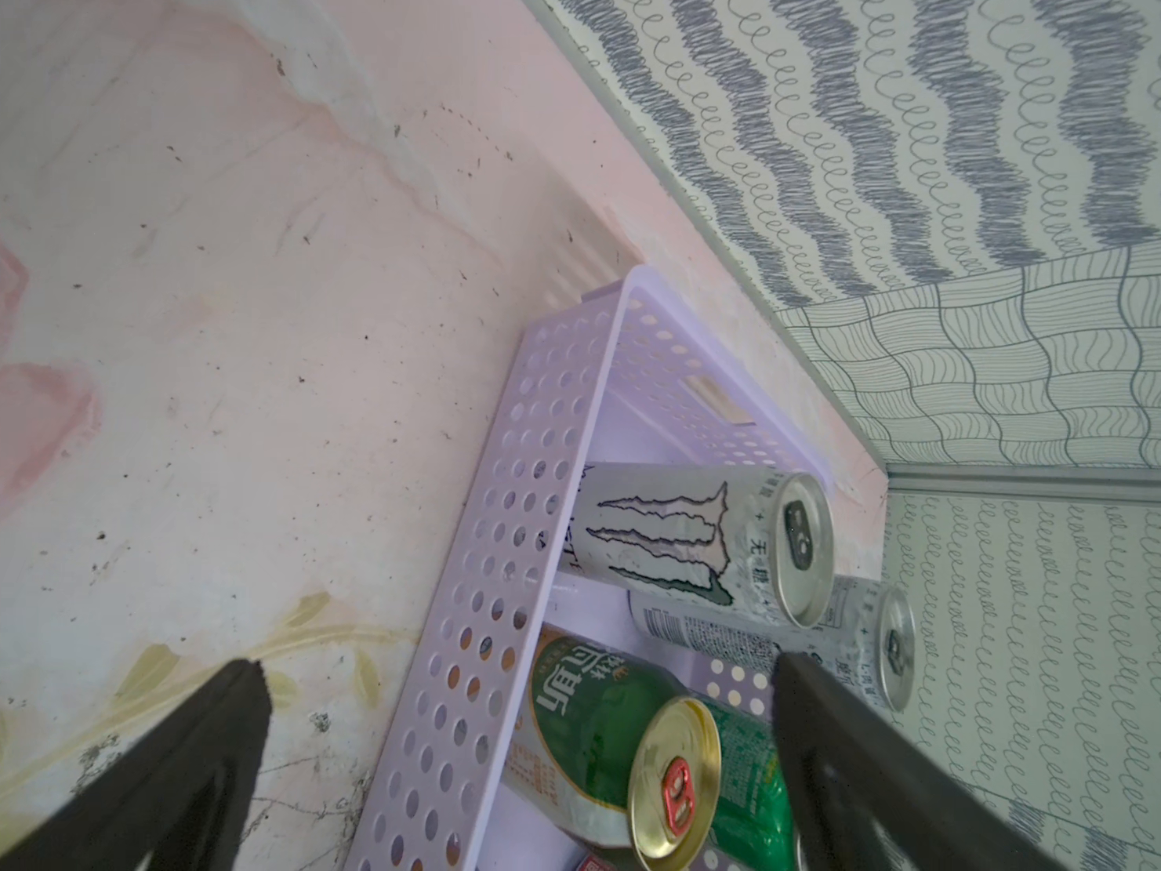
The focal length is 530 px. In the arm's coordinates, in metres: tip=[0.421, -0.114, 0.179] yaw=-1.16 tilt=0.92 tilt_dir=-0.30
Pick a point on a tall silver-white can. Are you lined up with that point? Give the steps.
Tall silver-white can: at (702, 535)
Where the gripper would land if lowered straight down: (262, 580)
Gap right in the picture ≈ 0.125 m
Gap up in the picture ≈ 0.016 m
Picture right, in the arm's axes = (cos(yaw), sin(yaw)) = (cos(-1.16), sin(-1.16)) = (0.399, -0.917)
Picture up, in the arm's axes = (-sin(yaw), cos(yaw)) = (0.917, 0.399)
Move = gap right · picture right + gap up · picture up = 0.125 · (0.399, -0.917) + 0.016 · (0.917, 0.399) = (0.065, -0.108) m
Goal = tip + move = (0.421, -0.114) + (0.065, -0.108) = (0.486, -0.222) m
Distance to move = √(0.065² + (-0.108)²) = 0.126 m
Lined up (within 0.02 m)? 0.126 ≥ 0.02, so no
